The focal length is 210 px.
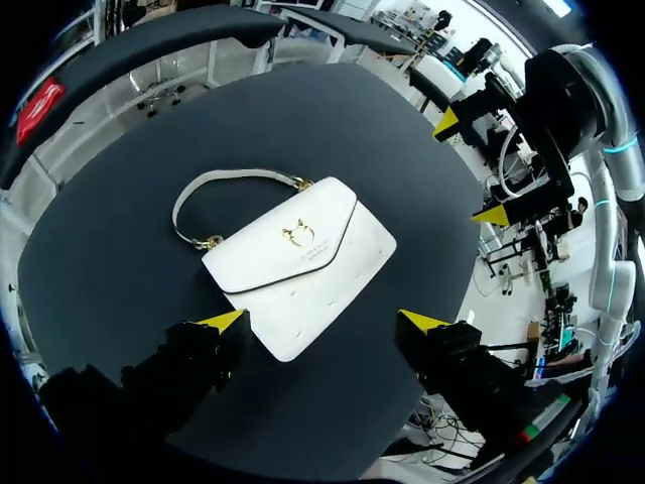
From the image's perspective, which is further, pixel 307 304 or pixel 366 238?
pixel 366 238

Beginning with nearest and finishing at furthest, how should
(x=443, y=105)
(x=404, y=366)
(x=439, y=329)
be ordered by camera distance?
1. (x=439, y=329)
2. (x=404, y=366)
3. (x=443, y=105)

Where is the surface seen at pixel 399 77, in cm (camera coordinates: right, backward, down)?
(144.7, -294.0, -305.1)

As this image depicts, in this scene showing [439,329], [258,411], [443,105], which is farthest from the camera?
[443,105]

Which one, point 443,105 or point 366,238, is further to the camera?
point 443,105

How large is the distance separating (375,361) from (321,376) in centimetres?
8.3

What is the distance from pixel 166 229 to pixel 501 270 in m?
2.92

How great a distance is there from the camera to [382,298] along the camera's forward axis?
0.993ft

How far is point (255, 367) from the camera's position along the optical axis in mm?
209

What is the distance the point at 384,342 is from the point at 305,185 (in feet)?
0.85

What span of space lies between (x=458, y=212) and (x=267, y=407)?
57.8 cm

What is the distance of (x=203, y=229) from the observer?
0.789 feet

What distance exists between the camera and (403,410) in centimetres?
24.8

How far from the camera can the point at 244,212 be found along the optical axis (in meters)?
0.27

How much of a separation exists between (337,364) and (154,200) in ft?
1.09

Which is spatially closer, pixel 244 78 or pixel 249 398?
pixel 249 398

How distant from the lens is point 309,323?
0.645 feet

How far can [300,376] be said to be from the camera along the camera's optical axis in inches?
8.79

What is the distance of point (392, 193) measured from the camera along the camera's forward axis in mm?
390

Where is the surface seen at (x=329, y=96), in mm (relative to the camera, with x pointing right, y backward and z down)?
(17, -442, -355)

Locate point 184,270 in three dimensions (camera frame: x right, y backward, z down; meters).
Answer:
(-0.164, -0.215, 0.037)

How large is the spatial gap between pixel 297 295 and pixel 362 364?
152 millimetres

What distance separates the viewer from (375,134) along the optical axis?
44.5cm
